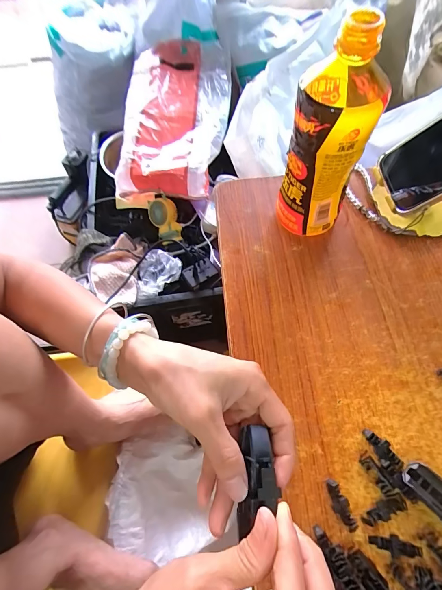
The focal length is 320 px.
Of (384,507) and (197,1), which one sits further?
(197,1)

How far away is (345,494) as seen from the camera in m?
0.253

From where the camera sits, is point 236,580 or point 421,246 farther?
point 421,246

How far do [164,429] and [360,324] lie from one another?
346mm

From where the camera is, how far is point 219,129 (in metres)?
0.743

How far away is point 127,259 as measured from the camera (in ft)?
2.344

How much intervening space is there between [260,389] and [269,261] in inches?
7.06

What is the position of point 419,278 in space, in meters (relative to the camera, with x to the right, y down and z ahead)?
(0.210, -0.017, 0.340)

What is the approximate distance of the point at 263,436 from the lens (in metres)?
0.208

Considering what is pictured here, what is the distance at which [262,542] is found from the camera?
0.168 m

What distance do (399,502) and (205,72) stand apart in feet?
3.087

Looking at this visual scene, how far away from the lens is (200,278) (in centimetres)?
67.0

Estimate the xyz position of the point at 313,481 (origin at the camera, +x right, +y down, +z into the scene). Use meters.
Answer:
(0.074, 0.149, 0.257)

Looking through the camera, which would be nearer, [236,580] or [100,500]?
[236,580]

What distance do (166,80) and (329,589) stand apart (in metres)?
0.950

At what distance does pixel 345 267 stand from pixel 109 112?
40.21 inches

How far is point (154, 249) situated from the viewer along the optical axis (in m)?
0.705

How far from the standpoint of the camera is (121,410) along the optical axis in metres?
0.438

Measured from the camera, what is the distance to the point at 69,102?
1.046m

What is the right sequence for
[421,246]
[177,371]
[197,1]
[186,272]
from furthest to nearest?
[197,1] > [186,272] > [421,246] > [177,371]

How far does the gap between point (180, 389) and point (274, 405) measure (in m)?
0.063

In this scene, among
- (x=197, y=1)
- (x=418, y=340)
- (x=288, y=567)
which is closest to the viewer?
(x=288, y=567)

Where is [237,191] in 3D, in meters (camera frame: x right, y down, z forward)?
(0.021, -0.131, 0.405)
